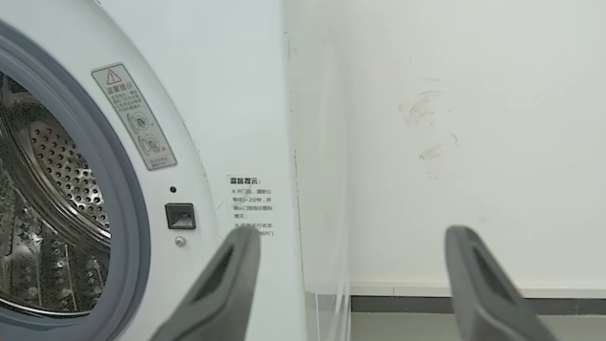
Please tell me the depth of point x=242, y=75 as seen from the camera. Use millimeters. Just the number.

330

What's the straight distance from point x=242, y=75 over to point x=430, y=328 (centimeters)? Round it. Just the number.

84

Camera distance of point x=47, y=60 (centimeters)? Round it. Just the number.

37

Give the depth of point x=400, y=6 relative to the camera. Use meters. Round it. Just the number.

0.88

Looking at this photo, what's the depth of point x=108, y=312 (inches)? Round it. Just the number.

17

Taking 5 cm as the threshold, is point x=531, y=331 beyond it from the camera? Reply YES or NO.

YES

